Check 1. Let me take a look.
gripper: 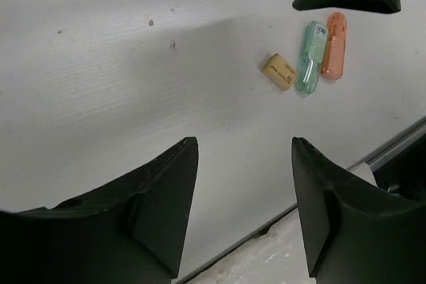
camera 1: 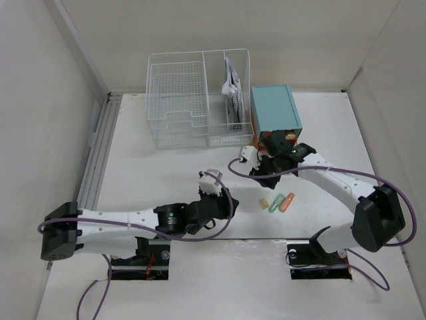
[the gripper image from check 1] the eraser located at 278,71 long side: 3.6 cm
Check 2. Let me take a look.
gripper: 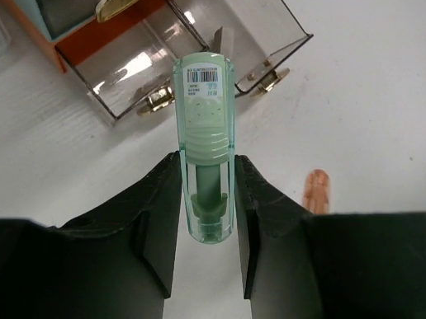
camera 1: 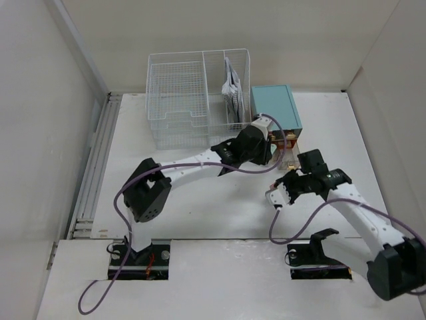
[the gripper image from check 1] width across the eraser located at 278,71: 2.5 cm
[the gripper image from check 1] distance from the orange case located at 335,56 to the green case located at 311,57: 3.4 cm
